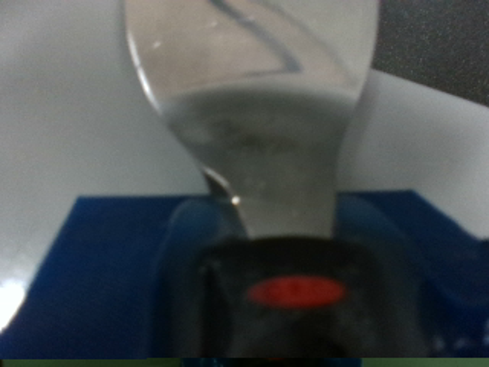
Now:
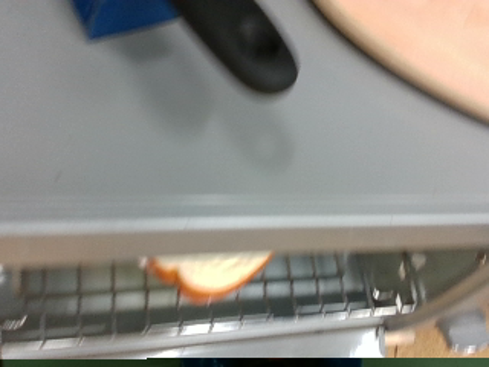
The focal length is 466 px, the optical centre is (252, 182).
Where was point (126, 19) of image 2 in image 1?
out of view
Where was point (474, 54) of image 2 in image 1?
out of view
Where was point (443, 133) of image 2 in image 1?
out of view
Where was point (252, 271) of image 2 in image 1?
out of view
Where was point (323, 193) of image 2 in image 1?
out of view
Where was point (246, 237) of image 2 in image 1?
out of view
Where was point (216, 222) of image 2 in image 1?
out of view
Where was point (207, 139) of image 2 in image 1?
out of view
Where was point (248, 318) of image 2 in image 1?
out of view
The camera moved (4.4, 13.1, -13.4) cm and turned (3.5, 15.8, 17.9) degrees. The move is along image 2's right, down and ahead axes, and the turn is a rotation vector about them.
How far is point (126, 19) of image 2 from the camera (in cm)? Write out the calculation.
Match in image 1: out of view, so can't triangulate
Estimated depth ≈ 18.7 cm
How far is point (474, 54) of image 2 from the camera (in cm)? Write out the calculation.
Match in image 1: out of view, so can't triangulate
Estimated depth ≈ 23.7 cm
